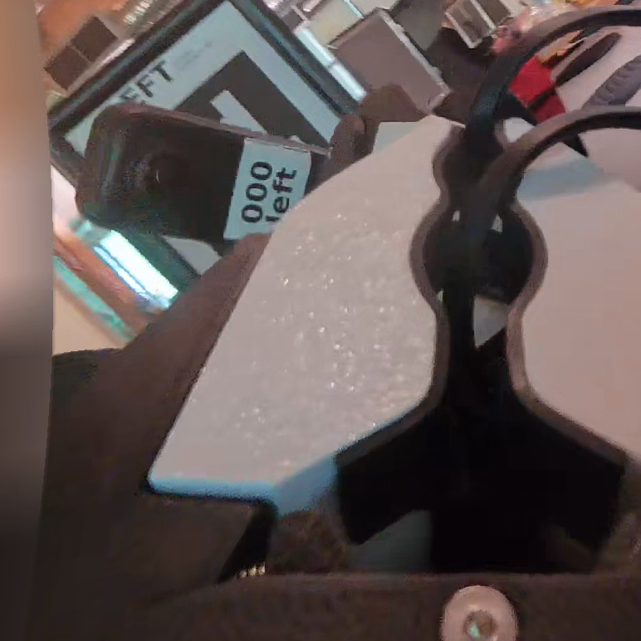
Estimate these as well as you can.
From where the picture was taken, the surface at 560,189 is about 10 cm away.
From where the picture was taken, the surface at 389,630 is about 6 cm away.
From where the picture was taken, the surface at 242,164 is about 26 cm away.
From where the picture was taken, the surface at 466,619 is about 6 cm away.
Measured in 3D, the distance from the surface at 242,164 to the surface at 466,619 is 22 cm.
